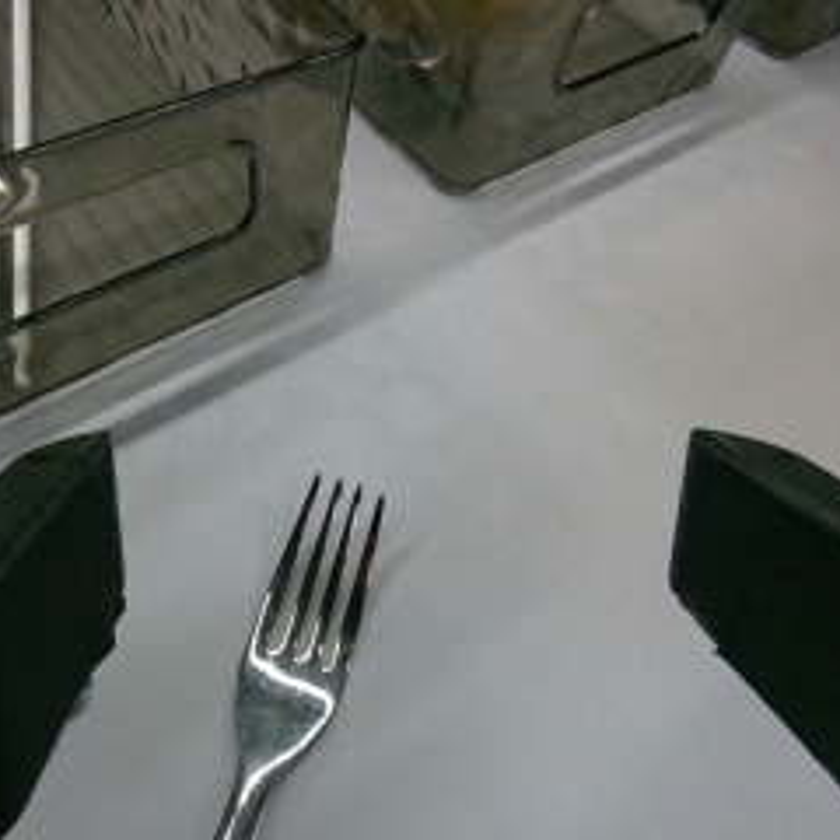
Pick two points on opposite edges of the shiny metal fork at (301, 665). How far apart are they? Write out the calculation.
Physical span: about 2.3 cm
Edge pixels: (247, 651), (345, 677)
Span in pixels = sqrt((345 - 247)^2 + (677 - 651)^2) = 101 px
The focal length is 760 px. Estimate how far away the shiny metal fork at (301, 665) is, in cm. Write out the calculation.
Distance = focal length * physical span / span in pixels = 760 * 2.3 / 101 = 17.3 cm
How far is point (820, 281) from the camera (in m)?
0.259
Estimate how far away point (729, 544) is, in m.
0.088
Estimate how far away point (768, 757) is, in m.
0.173
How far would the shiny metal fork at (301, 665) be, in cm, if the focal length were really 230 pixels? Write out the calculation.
Distance = focal length * physical span / span in pixels = 230 * 2.3 / 101 = 5.2 cm
